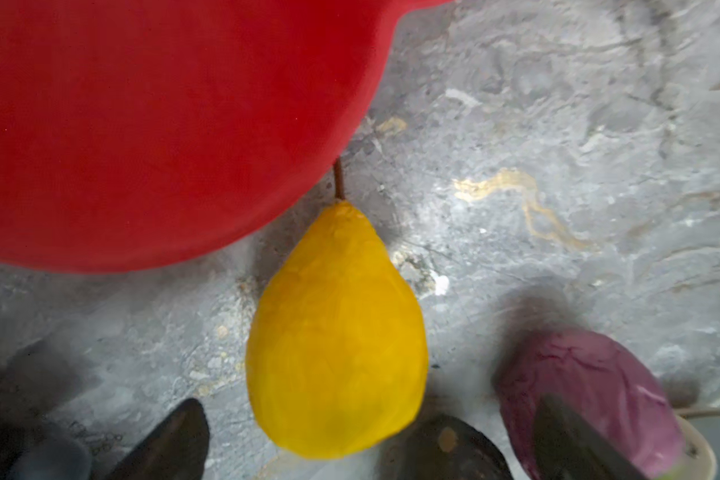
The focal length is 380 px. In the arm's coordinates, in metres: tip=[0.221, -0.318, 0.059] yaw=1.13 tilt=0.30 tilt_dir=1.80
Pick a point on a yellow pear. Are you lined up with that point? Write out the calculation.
Yellow pear: at (336, 337)
Spot straight below the gripper: (366, 419)
Offset right in the image ~ -0.007 m
Offset up in the image ~ 0.019 m
Image right, in the arm's axes = (cos(yaw), sin(yaw)) = (cos(1.13), sin(1.13)) = (0.427, 0.904)
Image up, in the arm's axes = (-sin(yaw), cos(yaw)) = (-0.904, 0.427)
Move = offset right * image right + offset up * image up = -0.007 * (0.427, 0.904) + 0.019 * (-0.904, 0.427) = (-0.020, 0.002) m
New position = tip + move = (0.221, -0.318) + (-0.020, 0.002) = (0.201, -0.316) m
Distance to move = sqrt((-0.020)**2 + 0.002**2) = 0.02010 m
Lined up (within 0.02 m)? 0.02010 >= 0.02, so no
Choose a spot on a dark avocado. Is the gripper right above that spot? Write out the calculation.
Dark avocado: at (452, 478)
Spot straight below the gripper: (366, 419)
Offset right in the image ~ 0.033 m
Offset up in the image ~ -0.043 m
Image right, in the arm's axes = (cos(yaw), sin(yaw)) = (cos(1.13), sin(1.13)) = (0.427, 0.904)
Image up, in the arm's axes = (-sin(yaw), cos(yaw)) = (-0.904, 0.427)
Move = offset right * image right + offset up * image up = 0.033 * (0.427, 0.904) + (-0.043) * (-0.904, 0.427) = (0.053, 0.011) m
New position = tip + move = (0.221, -0.318) + (0.053, 0.011) = (0.274, -0.307) m
Distance to move = sqrt(0.053**2 + 0.011**2) = 0.054 m
Lined up (within 0.02 m)? 0.054 >= 0.02, so no
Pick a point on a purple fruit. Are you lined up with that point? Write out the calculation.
Purple fruit: at (597, 390)
Spot straight below the gripper: (366, 419)
Offset right in the image ~ 0.083 m
Offset up in the image ~ -0.019 m (measured parallel to the ground, though from here the point appears above the landing spot)
Image right, in the arm's axes = (cos(yaw), sin(yaw)) = (cos(1.13), sin(1.13)) = (0.427, 0.904)
Image up, in the arm's axes = (-sin(yaw), cos(yaw)) = (-0.904, 0.427)
Move = offset right * image right + offset up * image up = 0.083 * (0.427, 0.904) + (-0.019) * (-0.904, 0.427) = (0.053, 0.067) m
New position = tip + move = (0.221, -0.318) + (0.053, 0.067) = (0.274, -0.251) m
Distance to move = sqrt(0.053**2 + 0.067**2) = 0.085 m
Lined up (within 0.02 m)? 0.085 >= 0.02, so no
